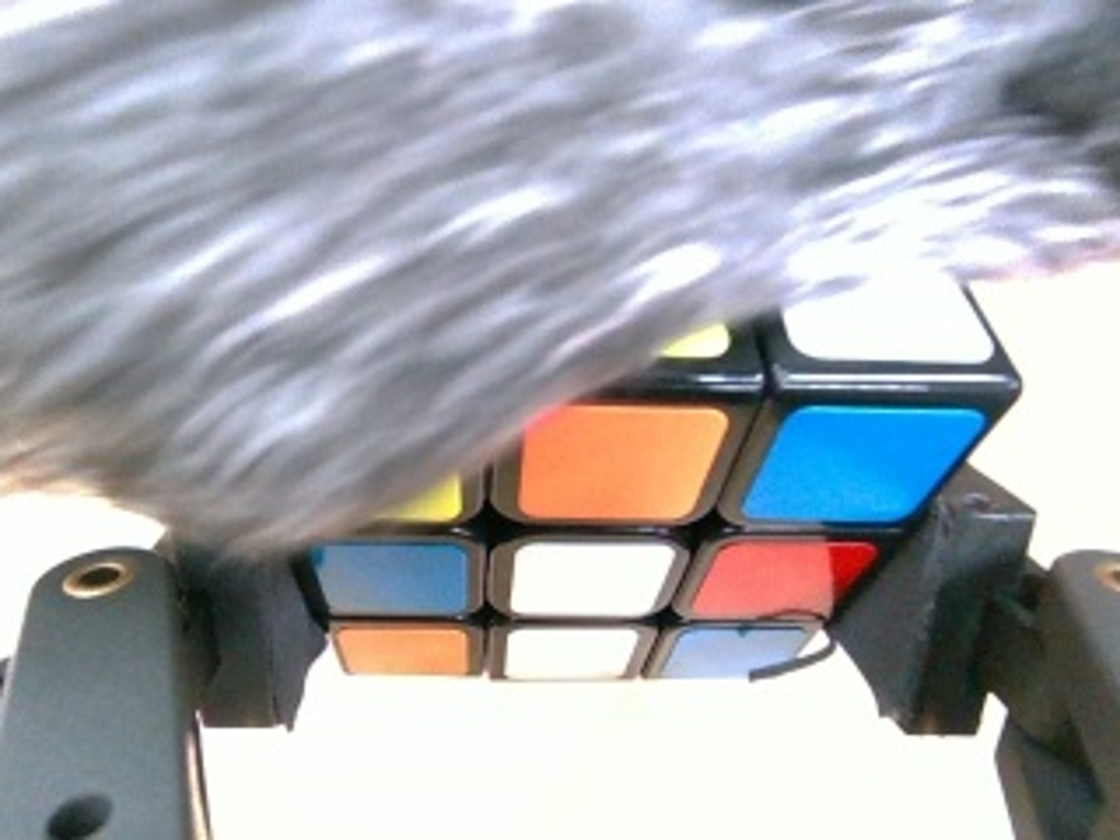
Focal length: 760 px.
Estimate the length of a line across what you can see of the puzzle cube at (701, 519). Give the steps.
Physical span ~ 7.6 cm
Edge pixels: (416, 674), (1001, 358)
Apparent span = sqrt((1001 - 416)**2 + (674 - 358)**2) = 665 px
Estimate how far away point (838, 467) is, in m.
0.071
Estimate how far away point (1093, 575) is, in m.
0.068
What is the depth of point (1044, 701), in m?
0.068
